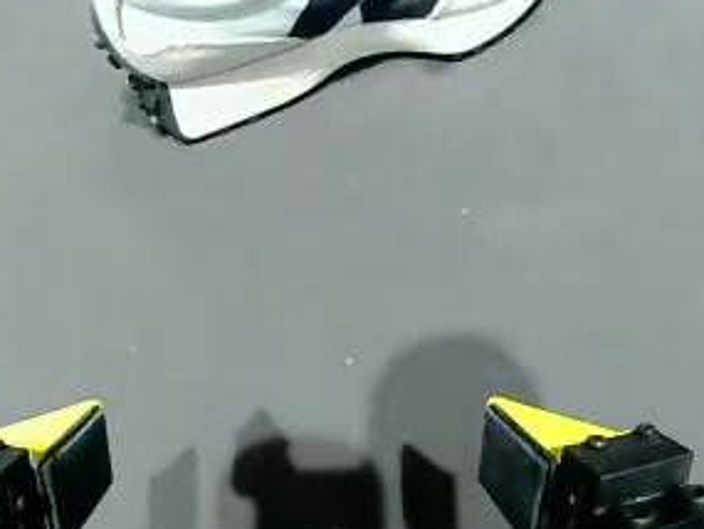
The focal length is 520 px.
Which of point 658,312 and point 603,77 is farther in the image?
point 603,77

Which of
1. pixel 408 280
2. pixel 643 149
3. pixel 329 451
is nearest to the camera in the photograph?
pixel 329 451

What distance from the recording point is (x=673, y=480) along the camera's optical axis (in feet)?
0.24

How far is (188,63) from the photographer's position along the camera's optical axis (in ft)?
0.72

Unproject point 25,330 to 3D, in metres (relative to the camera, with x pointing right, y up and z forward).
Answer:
(-0.163, -0.036, 0.226)

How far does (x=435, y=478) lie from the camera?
0.671 feet

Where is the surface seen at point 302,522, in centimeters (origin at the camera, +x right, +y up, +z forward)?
(-1.8, -10.8, 19.9)

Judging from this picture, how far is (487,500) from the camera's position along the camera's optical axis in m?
0.20

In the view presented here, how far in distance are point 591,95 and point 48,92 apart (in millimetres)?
332

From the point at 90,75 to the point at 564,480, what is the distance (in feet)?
1.06

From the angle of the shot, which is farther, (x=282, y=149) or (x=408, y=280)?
(x=282, y=149)

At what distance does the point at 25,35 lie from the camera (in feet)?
0.98

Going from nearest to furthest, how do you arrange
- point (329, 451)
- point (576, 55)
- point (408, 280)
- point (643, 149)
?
point (329, 451), point (408, 280), point (643, 149), point (576, 55)

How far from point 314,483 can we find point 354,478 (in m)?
0.02

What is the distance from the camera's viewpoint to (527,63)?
0.28 m

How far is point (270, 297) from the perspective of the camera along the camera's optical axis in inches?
9.16

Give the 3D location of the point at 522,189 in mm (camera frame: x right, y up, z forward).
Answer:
(85, 36, 249)

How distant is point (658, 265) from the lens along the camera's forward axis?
9.19 inches

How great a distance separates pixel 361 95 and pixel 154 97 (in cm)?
11.1

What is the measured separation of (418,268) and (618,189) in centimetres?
11.8

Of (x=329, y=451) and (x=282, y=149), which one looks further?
(x=282, y=149)

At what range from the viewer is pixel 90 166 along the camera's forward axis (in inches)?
10.17

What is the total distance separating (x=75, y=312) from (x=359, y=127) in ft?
0.56
